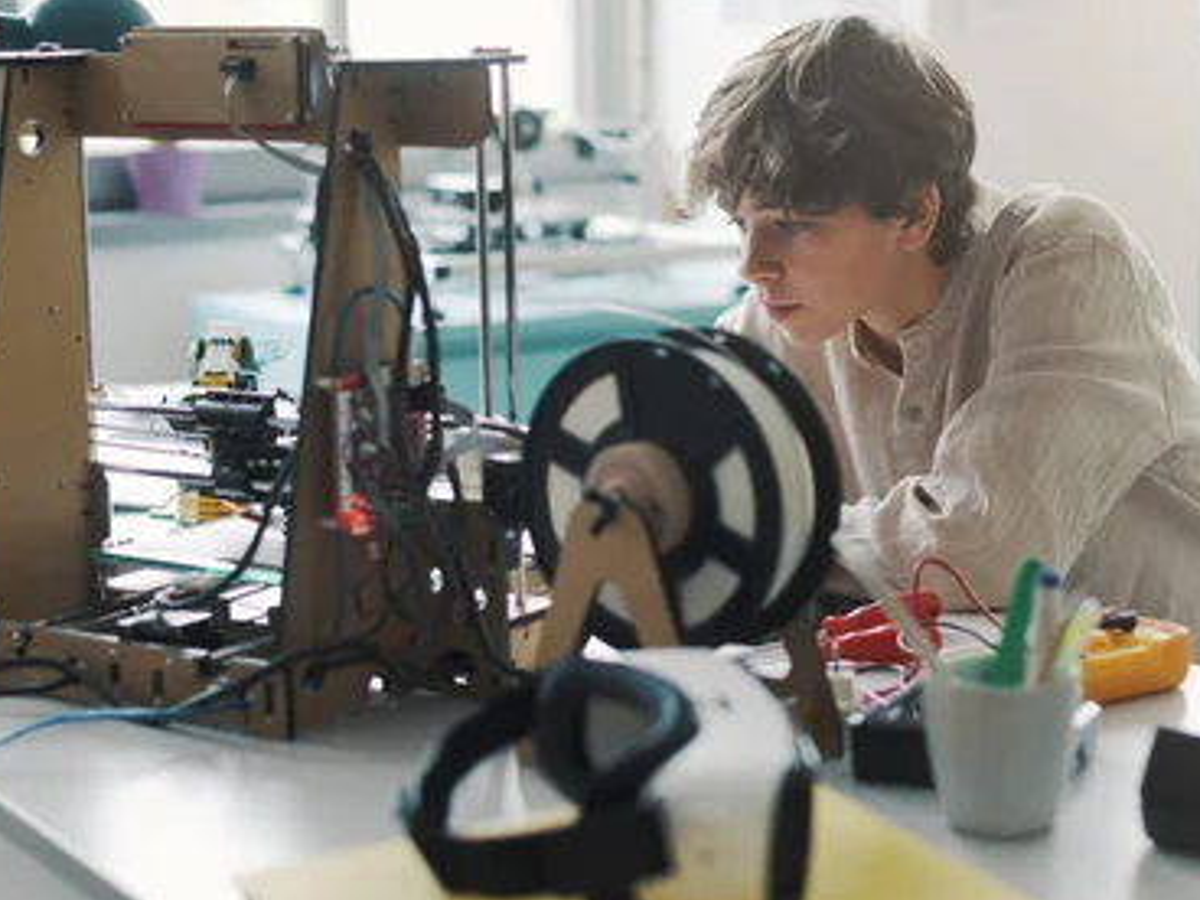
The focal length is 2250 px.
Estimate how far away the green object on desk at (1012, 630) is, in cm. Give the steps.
Edge pixels: (1039, 559), (994, 686)
Real span across the view ≈ 6.9 cm
Span in pixels = √((1039 - 994)² + (686 - 559)²) = 135 px
Depth = focal length × real span / span in pixels = 2250 × 6.9 / 135 = 115.0 cm
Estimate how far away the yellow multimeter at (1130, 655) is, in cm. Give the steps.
Edge pixels: (1080, 660), (1192, 660)
Real span across the view ≈ 7.1 cm
Span in pixels = 1192 - 1080 = 112 px
Depth = focal length × real span / span in pixels = 2250 × 7.1 / 112 = 142.6 cm
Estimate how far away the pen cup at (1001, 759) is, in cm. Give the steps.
Edge pixels: (978, 657), (978, 837)
Real span across the view ≈ 9.3 cm
Span in pixels = 837 - 657 = 180 px
Depth = focal length × real span / span in pixels = 2250 × 9.3 / 180 = 116.2 cm
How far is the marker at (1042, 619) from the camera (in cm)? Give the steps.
Edge pixels: (1053, 570), (1034, 687)
Real span across the view ≈ 6.2 cm
Span in pixels = √((1053 - 1034)² + (687 - 570)²) = 119 px
Depth = focal length × real span / span in pixels = 2250 × 6.2 / 119 = 117.2 cm
